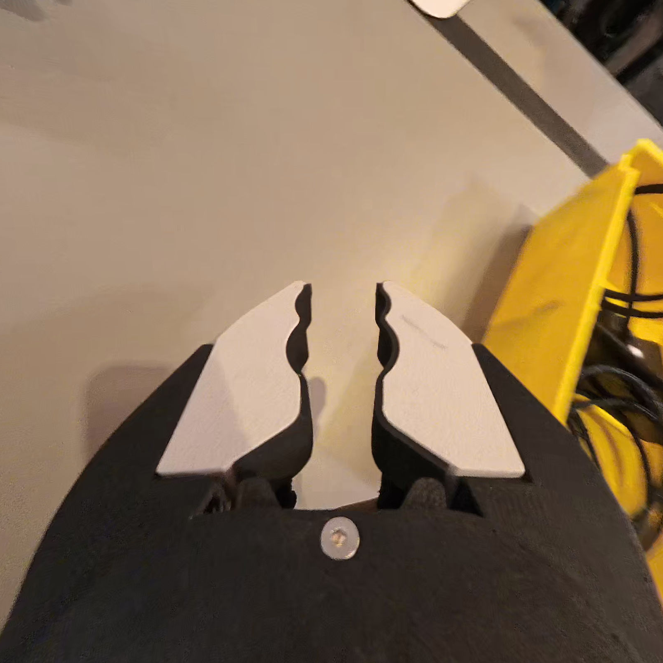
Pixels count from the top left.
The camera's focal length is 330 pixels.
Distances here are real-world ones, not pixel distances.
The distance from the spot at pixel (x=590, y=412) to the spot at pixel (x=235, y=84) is 414 mm.
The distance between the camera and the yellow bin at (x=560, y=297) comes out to 210 mm.
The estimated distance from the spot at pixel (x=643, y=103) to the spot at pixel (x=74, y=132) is 3064 mm.
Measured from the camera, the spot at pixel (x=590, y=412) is 296 mm away.
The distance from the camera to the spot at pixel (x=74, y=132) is 221 mm.
